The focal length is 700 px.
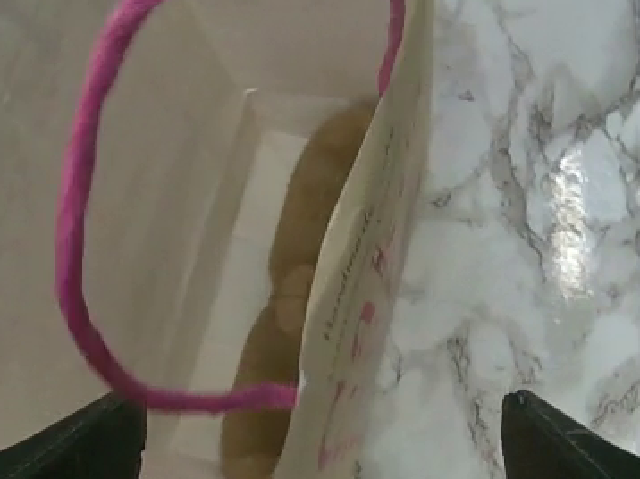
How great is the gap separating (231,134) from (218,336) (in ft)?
0.402

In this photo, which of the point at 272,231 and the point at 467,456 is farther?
the point at 272,231

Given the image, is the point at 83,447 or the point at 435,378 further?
the point at 435,378

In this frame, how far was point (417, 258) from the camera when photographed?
1.416 feet

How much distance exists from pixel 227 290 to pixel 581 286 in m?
0.217

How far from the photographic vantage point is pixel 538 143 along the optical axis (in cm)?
44.1

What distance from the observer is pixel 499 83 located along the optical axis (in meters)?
0.452

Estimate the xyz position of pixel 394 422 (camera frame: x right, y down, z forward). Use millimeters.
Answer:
(45, 110, 411)

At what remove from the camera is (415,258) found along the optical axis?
1.416 ft

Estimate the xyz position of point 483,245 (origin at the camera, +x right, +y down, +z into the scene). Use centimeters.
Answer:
(10.1, 0.4, 43.0)

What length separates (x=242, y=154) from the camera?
1.462 ft

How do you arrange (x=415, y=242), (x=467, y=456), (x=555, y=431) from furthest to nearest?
(x=415, y=242), (x=467, y=456), (x=555, y=431)

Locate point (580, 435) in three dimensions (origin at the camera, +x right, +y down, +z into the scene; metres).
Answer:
(0.043, 0.032, 0.110)

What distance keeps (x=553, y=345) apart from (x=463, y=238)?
0.278 ft

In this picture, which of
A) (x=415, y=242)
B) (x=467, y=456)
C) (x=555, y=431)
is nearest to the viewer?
(x=555, y=431)

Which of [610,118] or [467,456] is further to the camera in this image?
[610,118]

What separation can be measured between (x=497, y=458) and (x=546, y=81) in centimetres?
23.7

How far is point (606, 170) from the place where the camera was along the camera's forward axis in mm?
432

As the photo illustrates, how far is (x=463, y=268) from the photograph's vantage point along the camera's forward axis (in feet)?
1.403

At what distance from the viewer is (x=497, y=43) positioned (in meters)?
0.459

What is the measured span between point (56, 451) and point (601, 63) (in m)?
0.431

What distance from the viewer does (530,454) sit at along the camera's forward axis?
125mm

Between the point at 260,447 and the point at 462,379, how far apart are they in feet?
0.418
